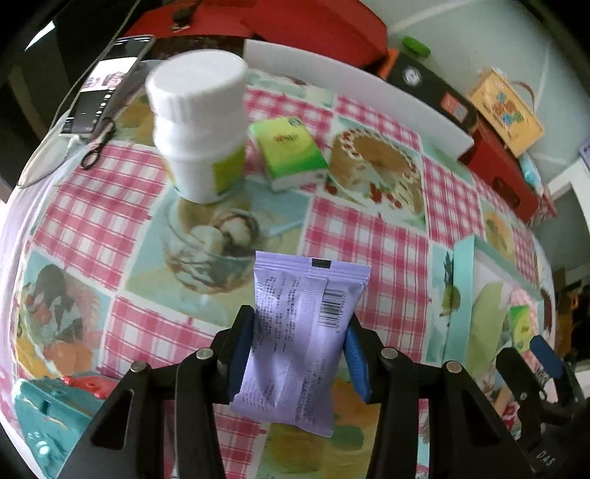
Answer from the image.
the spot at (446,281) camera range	19 cm
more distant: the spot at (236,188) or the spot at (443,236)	the spot at (443,236)
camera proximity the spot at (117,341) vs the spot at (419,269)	the spot at (117,341)
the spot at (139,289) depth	13 cm
